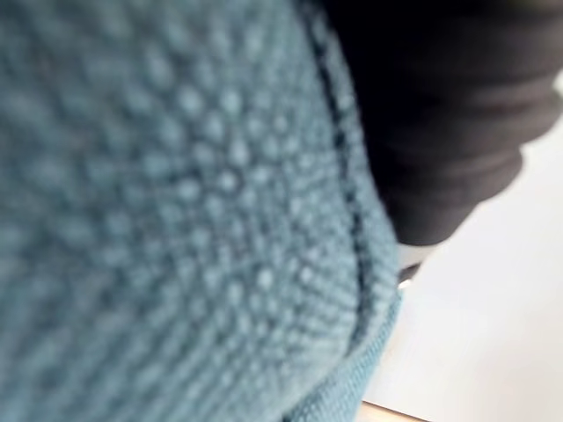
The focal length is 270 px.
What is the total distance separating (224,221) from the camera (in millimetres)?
67

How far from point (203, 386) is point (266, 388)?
0.088 ft

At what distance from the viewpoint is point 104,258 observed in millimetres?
51

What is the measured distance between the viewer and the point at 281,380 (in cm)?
9.0

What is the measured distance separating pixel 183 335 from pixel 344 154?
0.067m

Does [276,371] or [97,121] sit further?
[276,371]

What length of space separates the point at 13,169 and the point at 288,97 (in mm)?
61

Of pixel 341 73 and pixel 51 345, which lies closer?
pixel 51 345

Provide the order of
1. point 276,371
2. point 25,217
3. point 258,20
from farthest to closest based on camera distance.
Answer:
1. point 276,371
2. point 258,20
3. point 25,217

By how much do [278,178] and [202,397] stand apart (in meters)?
0.060

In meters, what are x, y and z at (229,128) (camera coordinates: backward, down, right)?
(-0.064, -0.022, -0.014)

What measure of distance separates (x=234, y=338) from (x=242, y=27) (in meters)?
0.078

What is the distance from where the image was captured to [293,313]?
3.37 inches

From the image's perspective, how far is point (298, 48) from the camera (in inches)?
2.78

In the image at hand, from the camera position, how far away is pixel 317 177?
82 millimetres

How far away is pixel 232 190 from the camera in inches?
2.64

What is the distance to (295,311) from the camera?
3.39 inches

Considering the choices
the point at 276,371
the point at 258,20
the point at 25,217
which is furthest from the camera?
the point at 276,371

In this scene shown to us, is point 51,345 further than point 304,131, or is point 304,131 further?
point 304,131

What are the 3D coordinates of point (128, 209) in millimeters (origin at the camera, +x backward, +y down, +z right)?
(-55, -2, -33)

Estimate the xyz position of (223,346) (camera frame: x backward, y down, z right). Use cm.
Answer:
(-6.9, 3.3, -1.7)

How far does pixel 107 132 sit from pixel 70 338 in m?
0.038

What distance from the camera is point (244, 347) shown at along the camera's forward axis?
74mm
